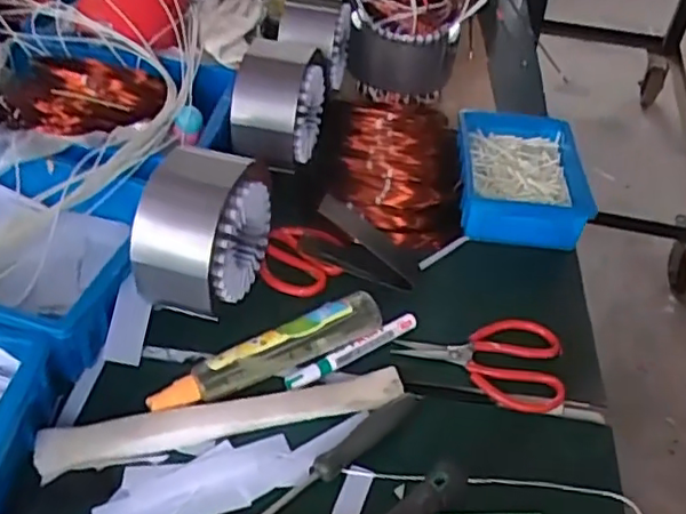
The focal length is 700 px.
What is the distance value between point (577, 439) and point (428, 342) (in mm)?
158

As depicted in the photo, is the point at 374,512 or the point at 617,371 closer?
the point at 374,512

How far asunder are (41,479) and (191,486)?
0.116m

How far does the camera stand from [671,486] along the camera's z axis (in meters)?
1.302

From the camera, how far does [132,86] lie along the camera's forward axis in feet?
2.635

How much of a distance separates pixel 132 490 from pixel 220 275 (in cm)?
18.4

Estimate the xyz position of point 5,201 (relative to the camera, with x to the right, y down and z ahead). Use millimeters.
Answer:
(-348, -57, 733)

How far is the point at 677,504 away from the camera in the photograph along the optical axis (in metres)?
1.286

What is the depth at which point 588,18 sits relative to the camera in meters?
2.110

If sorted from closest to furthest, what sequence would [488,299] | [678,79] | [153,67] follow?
1. [488,299]
2. [153,67]
3. [678,79]

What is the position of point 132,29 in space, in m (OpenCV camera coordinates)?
(-0.258, -0.279, 0.866)

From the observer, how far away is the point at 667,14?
221.3 centimetres

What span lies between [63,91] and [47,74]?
31 mm

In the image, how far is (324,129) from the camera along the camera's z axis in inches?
33.65

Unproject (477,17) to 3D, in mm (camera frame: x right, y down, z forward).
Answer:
(176, -313, 906)

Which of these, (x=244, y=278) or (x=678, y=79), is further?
(x=678, y=79)

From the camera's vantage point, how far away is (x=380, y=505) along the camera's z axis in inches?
21.61

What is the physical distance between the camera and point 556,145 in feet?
2.862

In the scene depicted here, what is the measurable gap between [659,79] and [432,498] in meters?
2.206

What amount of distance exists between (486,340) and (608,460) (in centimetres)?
15.1

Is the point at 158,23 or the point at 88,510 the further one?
the point at 158,23

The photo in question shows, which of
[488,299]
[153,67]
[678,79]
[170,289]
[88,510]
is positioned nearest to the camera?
[88,510]

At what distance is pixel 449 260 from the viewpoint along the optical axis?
2.458 feet
